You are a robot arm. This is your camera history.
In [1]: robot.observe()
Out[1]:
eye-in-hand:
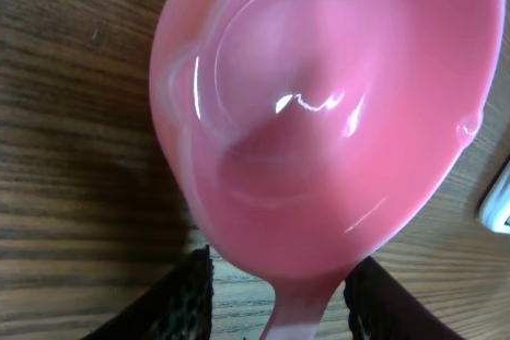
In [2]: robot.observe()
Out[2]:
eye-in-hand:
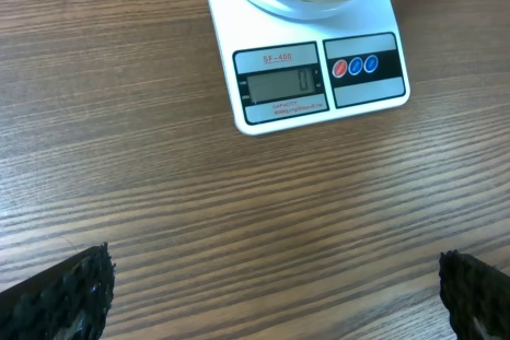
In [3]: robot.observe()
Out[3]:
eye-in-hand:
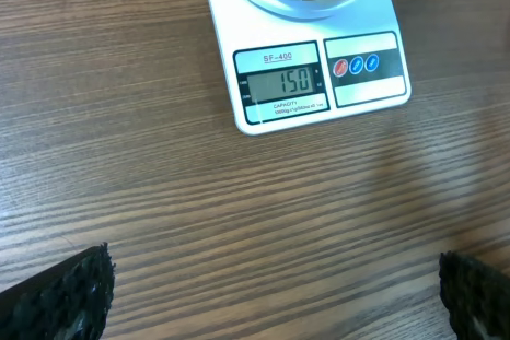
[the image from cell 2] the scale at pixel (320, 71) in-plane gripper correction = 2.7 cm right, 0.1 cm up.
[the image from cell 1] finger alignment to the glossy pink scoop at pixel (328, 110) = 1.2 cm right, 3.9 cm up.
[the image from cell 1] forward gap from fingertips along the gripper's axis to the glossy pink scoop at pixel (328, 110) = 1.7 cm.
